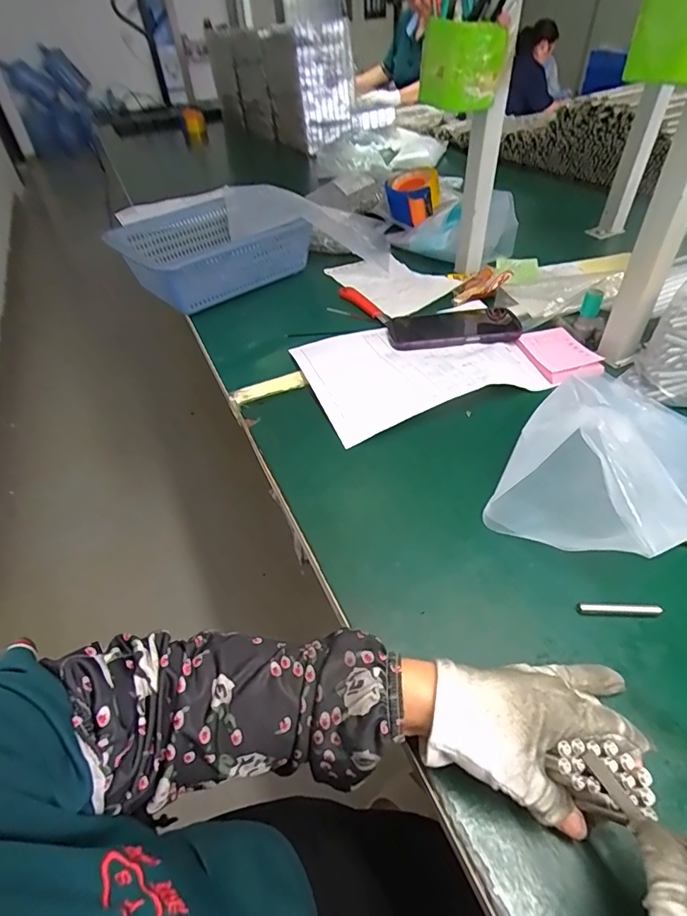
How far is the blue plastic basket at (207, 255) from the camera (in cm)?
79.0
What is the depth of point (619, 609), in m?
0.353
